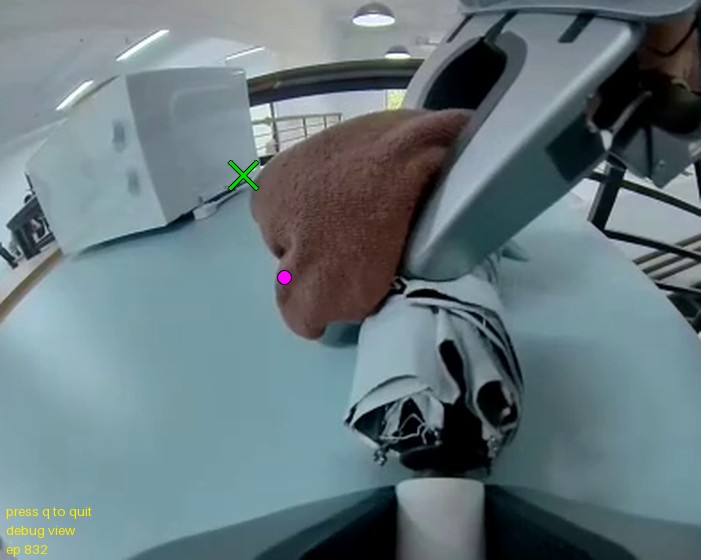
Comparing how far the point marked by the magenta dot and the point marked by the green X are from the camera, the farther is the point marked by the green X.
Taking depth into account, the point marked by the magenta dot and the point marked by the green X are 0.577 m apart.
